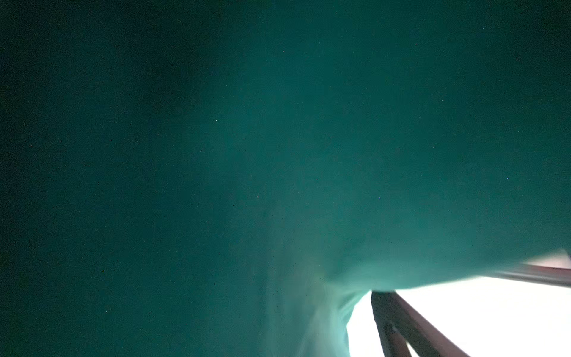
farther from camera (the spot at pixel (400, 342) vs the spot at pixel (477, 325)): the spot at pixel (477, 325)
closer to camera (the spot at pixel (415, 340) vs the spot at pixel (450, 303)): the spot at pixel (415, 340)
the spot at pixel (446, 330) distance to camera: 25.0 centimetres
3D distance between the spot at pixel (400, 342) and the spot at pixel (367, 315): 26.4 centimetres
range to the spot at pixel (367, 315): 29.4 centimetres
